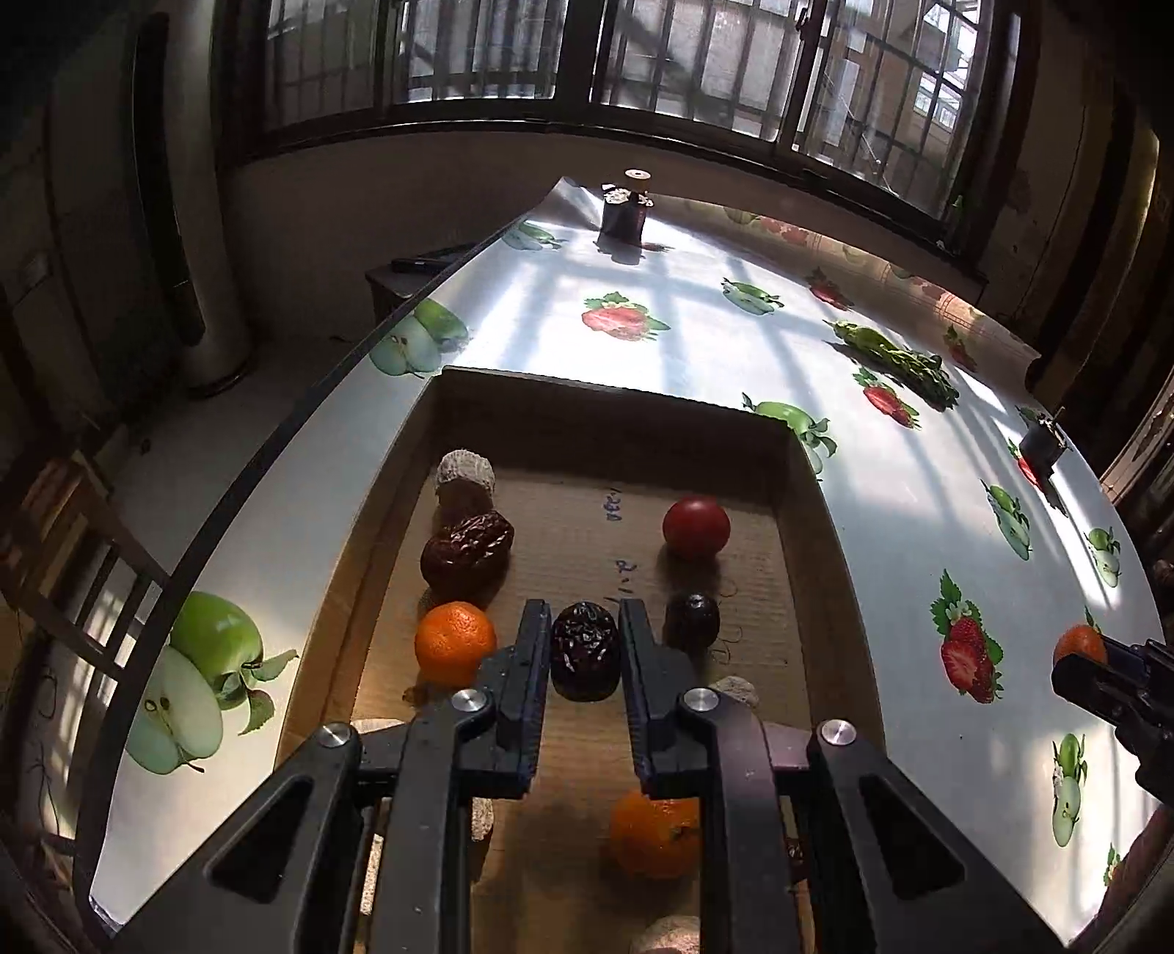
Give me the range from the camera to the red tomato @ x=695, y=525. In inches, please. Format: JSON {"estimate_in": 7.6}
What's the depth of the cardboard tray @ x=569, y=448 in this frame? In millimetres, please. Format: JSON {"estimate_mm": 243}
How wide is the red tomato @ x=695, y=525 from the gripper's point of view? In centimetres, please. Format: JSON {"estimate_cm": 3.1}
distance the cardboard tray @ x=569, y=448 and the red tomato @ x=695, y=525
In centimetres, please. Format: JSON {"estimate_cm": 8.5}
